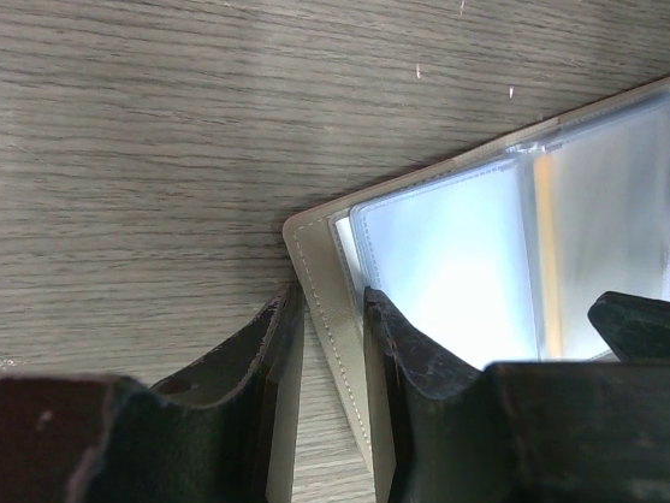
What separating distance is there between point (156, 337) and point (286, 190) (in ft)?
0.194

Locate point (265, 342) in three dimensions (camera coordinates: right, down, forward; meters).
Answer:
(-0.014, 0.019, 0.097)

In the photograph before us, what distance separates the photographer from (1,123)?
113 mm

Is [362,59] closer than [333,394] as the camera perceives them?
Yes

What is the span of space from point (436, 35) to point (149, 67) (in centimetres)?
8.1

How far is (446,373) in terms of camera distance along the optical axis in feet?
0.264

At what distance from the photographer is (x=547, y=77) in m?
0.154

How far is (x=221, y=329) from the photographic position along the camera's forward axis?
0.489 feet

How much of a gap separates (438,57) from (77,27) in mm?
97

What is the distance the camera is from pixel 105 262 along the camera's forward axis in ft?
0.432

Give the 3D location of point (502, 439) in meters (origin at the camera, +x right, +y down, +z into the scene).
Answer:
(0.013, 0.014, 0.035)

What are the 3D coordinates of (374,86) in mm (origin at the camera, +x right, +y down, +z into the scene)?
(12, -49, 137)

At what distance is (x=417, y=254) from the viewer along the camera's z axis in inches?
6.16

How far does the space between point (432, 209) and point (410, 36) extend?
5.3 centimetres

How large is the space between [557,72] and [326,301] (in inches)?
4.25

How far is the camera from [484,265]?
16.4 cm

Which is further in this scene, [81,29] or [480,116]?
[480,116]

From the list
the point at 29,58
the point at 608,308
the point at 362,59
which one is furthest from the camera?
the point at 608,308

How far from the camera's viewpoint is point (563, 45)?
151mm

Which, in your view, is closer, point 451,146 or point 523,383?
point 523,383

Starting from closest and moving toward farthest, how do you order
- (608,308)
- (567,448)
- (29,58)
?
(567,448) → (29,58) → (608,308)

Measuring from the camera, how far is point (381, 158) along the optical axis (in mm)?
146

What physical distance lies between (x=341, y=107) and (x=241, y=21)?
3.5cm
